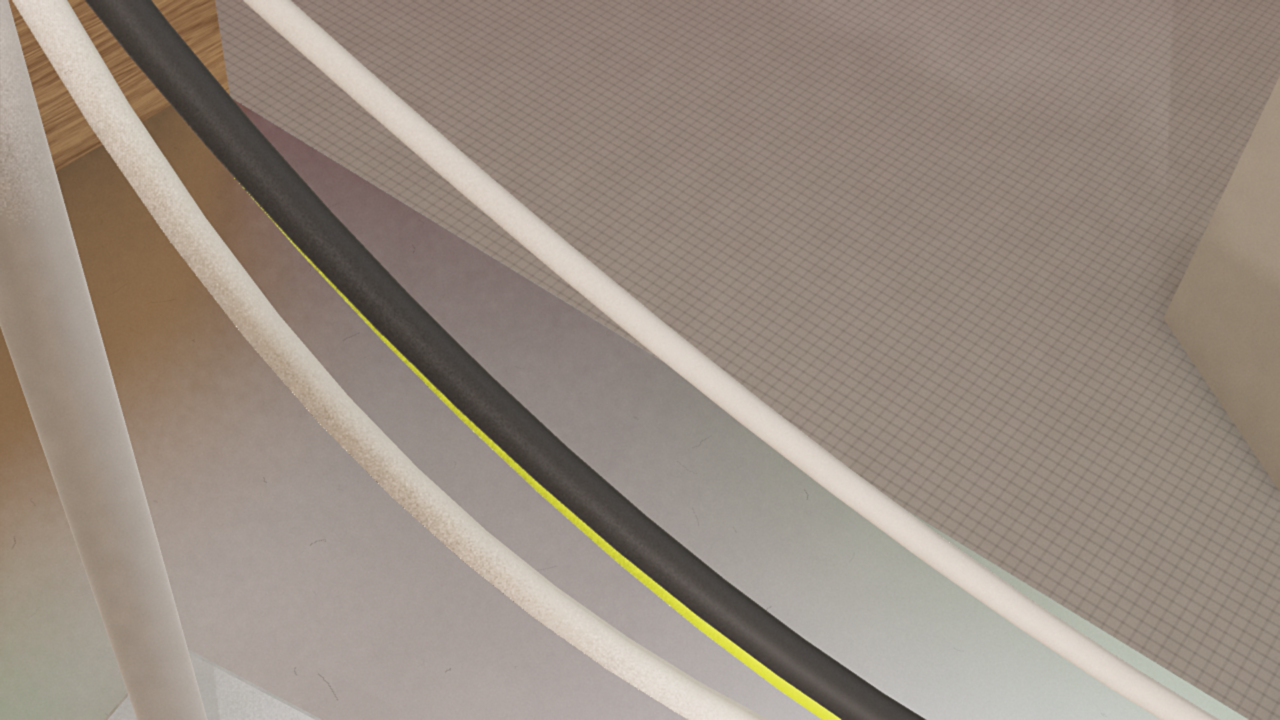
the point at (817, 403) camera distance: 1692 mm.
far object the point at (101, 113) vs the point at (877, 649): The point at (877, 649).
d(the point at (126, 695), the point at (817, 403)): 1253 mm.
3D dist the point at (299, 163) to the point at (877, 649): 359 mm.
farther object (the point at (299, 163) | the point at (126, 695)): The point at (299, 163).
camera-to-point at (516, 544) distance: 568 mm.
